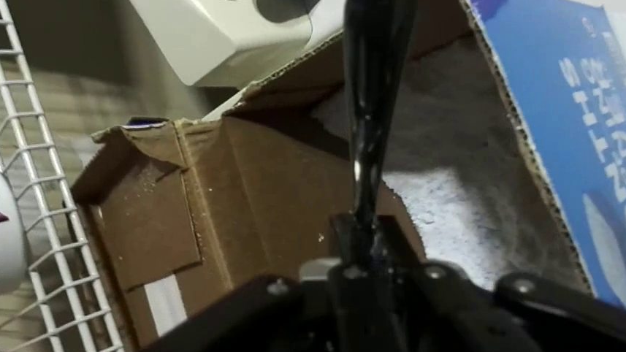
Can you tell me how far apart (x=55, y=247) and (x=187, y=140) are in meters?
0.14

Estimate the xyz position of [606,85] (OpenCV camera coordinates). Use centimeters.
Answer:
(16.7, -5.2, 32.2)

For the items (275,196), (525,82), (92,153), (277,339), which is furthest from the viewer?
(92,153)

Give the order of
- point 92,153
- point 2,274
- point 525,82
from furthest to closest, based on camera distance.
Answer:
point 92,153
point 2,274
point 525,82

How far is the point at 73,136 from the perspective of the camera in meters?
0.71

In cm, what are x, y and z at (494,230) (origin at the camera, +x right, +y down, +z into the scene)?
(12.8, 3.9, 39.2)

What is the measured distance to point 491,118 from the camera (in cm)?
37.4

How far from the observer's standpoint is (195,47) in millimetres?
543

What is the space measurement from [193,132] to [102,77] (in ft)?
1.76

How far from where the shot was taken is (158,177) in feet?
1.01

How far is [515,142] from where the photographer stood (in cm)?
37.2

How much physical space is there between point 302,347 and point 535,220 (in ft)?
0.97

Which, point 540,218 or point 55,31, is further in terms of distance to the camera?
point 55,31

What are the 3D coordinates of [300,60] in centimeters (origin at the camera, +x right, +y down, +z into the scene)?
(-0.7, -5.8, 27.2)

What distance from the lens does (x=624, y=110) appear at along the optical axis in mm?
331

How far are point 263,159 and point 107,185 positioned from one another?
12.6 cm

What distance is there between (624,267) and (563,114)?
70mm

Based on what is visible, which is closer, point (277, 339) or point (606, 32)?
point (277, 339)

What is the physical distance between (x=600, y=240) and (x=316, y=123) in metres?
0.19

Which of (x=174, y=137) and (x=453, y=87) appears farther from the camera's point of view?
(x=453, y=87)

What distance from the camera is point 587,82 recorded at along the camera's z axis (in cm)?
29.4

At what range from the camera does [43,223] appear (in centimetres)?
37.5

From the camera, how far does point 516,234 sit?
38.3 cm
